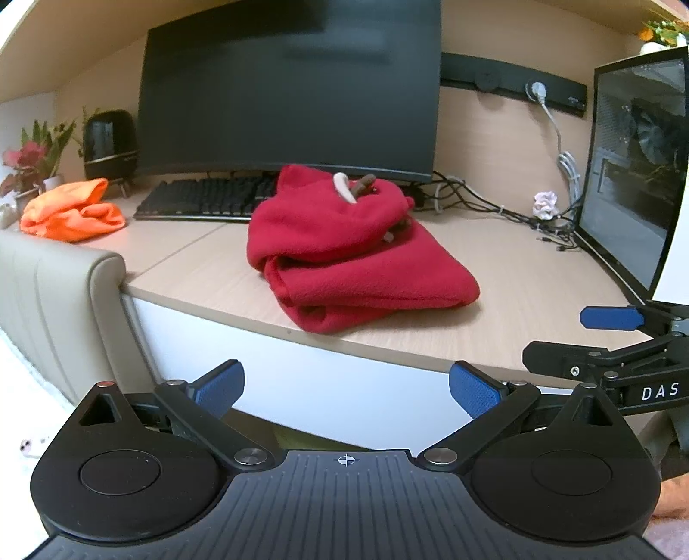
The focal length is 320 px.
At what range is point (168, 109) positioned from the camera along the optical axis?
0.597 meters

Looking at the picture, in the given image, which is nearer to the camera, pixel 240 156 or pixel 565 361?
pixel 565 361

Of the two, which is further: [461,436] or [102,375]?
[102,375]

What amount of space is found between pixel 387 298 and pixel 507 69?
64.3 cm

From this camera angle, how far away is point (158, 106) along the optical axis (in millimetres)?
598

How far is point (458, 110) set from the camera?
0.625 metres

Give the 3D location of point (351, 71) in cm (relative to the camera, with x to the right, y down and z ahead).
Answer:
(1.4, -39.6, 49.7)

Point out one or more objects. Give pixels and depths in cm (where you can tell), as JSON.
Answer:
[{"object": "orange garment", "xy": [71, 211]}, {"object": "keyboard", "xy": [207, 200], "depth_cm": 60.1}, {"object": "red fleece garment", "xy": [345, 254], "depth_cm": 32.1}, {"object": "desk", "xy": [513, 309], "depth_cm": 35.9}, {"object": "monitor", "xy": [289, 86], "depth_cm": 53.2}]

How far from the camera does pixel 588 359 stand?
12.4 centimetres

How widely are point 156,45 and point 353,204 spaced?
0.725 metres

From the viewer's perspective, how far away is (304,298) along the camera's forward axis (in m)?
0.269

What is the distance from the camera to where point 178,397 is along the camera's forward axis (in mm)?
81

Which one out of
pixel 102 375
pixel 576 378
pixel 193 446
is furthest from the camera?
pixel 102 375

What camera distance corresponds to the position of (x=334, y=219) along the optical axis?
0.321 meters

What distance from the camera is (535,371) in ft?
0.521

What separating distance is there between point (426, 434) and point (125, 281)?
0.442 meters

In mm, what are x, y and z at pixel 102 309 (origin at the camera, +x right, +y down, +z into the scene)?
(-316, 32, 329)

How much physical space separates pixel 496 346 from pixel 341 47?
56.5 centimetres
